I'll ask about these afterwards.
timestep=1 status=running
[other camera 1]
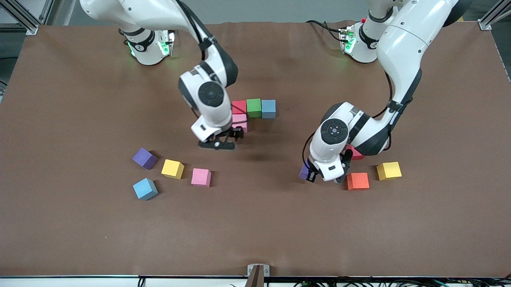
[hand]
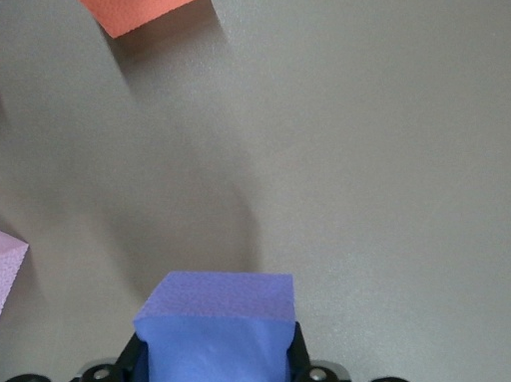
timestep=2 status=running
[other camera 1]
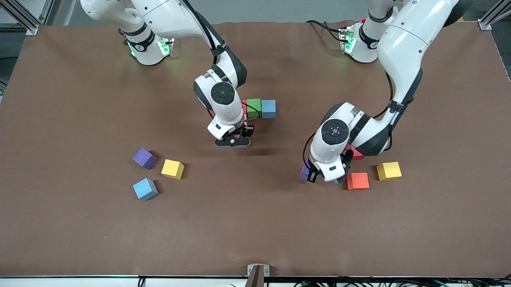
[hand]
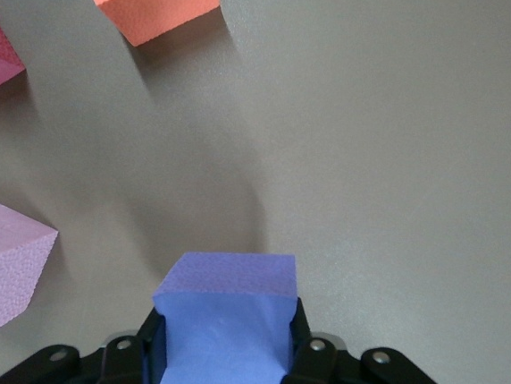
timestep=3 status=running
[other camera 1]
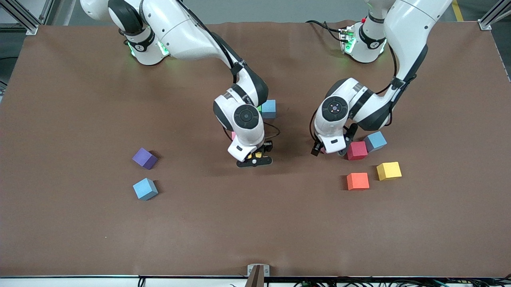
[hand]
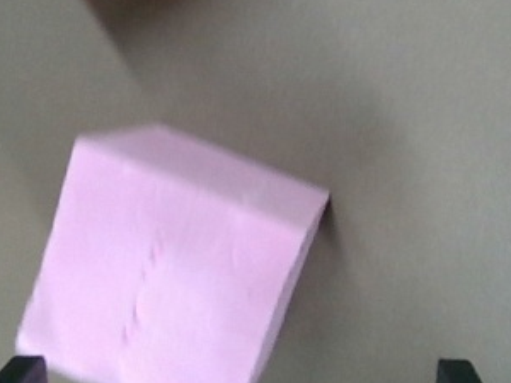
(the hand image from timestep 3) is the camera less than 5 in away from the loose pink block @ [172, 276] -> nope
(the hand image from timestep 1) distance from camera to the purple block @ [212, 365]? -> 5.1 in
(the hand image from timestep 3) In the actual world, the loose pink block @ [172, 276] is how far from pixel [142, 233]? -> 0.5 in
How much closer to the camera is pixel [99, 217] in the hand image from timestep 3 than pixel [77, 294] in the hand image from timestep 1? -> 2.2 in
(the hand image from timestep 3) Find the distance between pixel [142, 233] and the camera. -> 6.6 in
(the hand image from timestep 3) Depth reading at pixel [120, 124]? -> 9.0 in
